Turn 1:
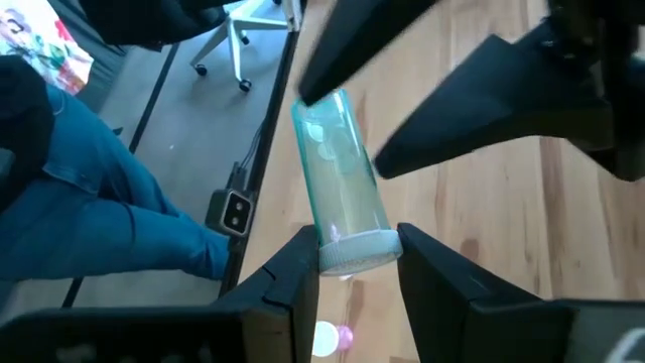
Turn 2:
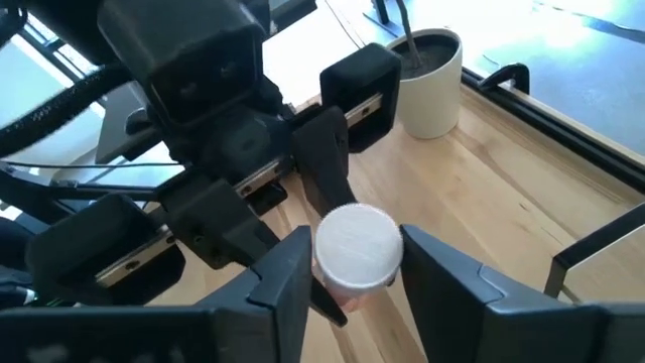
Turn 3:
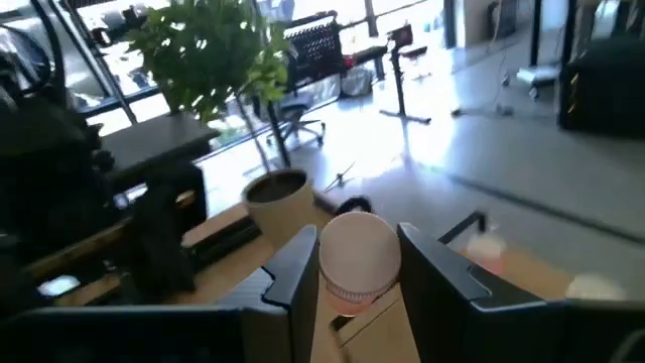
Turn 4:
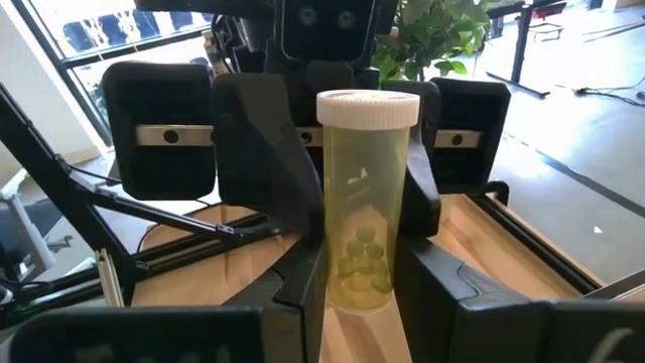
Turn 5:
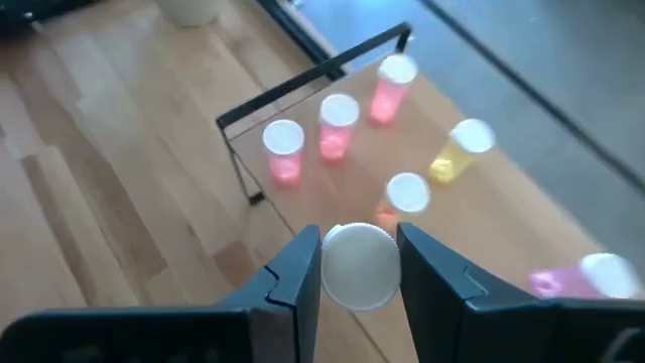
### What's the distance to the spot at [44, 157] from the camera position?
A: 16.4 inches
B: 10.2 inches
A: 16.4 inches

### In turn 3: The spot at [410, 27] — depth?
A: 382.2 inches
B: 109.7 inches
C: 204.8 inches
B: 109.7 inches

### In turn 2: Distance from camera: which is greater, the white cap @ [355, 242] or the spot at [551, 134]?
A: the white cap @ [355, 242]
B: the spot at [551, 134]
B: the spot at [551, 134]

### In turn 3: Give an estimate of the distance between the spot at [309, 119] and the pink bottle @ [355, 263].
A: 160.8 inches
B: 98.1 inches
A: 160.8 inches

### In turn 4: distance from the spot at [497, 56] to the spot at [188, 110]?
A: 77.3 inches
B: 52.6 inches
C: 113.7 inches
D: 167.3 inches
D: 167.3 inches

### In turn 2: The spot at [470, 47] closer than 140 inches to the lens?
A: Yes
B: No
A: Yes

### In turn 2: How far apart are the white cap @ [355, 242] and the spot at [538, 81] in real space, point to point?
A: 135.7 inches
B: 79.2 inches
B: 79.2 inches

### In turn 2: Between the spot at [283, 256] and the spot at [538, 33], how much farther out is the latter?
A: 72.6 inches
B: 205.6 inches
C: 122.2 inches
A: 72.6 inches

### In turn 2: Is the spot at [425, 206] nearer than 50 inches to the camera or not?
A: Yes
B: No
A: Yes

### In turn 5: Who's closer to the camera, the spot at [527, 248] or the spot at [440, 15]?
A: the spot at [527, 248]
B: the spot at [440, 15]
A: the spot at [527, 248]

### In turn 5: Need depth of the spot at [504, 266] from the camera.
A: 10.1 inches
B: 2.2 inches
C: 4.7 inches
A: 10.1 inches

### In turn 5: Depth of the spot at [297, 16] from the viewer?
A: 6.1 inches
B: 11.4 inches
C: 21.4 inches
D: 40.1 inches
C: 21.4 inches

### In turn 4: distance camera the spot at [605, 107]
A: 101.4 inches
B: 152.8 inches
A: 101.4 inches

